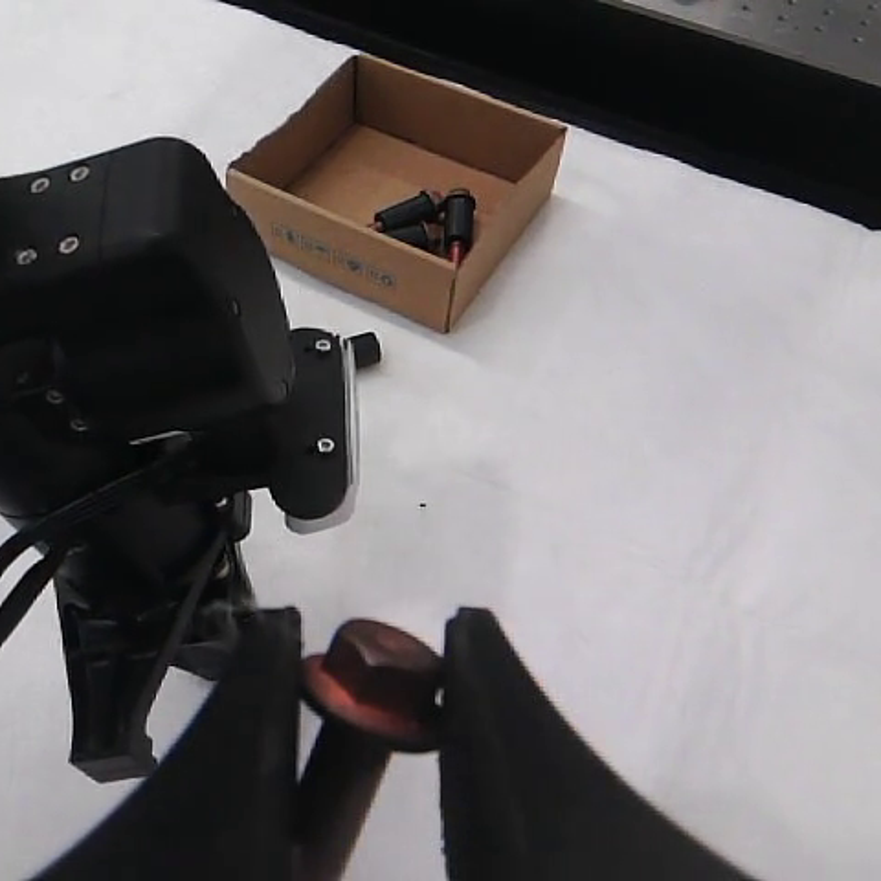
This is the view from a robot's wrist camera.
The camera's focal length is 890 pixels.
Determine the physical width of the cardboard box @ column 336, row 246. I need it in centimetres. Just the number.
16.4

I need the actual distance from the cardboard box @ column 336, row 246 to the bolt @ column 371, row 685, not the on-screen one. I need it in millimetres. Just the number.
426

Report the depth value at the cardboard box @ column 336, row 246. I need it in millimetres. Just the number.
509

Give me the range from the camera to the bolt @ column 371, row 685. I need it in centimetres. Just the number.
10.1

